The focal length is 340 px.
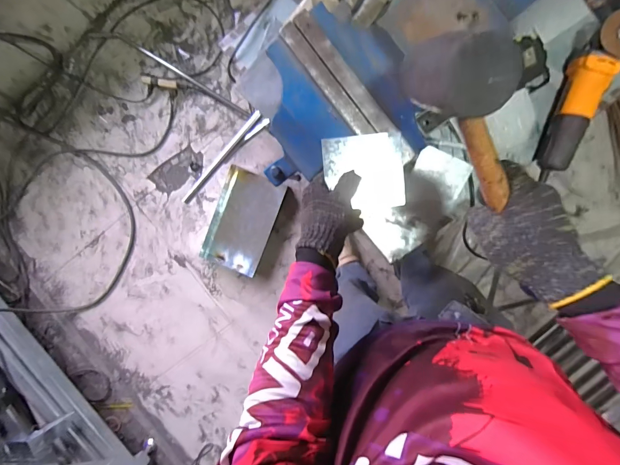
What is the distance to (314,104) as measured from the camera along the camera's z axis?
49.6cm

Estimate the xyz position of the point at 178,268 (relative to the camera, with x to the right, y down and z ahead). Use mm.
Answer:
(-526, 140, 1341)

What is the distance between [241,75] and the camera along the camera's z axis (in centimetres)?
72.5

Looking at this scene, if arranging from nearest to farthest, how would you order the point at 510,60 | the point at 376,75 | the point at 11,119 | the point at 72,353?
the point at 510,60 < the point at 376,75 < the point at 11,119 < the point at 72,353

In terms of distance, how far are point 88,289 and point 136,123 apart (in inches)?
27.56

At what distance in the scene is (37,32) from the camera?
1.070 m

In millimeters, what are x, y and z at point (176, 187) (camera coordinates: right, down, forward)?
(-514, -171, 1286)

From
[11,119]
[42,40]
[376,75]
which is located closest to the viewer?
[376,75]

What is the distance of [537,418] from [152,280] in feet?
4.454

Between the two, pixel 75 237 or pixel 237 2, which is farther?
pixel 75 237

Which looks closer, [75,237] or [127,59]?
[127,59]

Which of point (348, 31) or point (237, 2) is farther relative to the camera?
point (237, 2)

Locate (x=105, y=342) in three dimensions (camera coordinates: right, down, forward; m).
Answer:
(-0.842, 0.449, 1.377)

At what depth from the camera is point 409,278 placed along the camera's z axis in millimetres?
1063

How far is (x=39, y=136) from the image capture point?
48.35 inches

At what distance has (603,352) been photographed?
1.038 ft

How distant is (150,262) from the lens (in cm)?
132.3

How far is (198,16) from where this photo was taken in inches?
46.99

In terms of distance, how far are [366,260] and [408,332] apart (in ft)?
2.788

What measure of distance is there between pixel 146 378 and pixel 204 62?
4.135 feet

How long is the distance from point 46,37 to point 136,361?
123.4 centimetres

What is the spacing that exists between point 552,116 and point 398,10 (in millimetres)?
397

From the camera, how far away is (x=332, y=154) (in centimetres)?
49.3
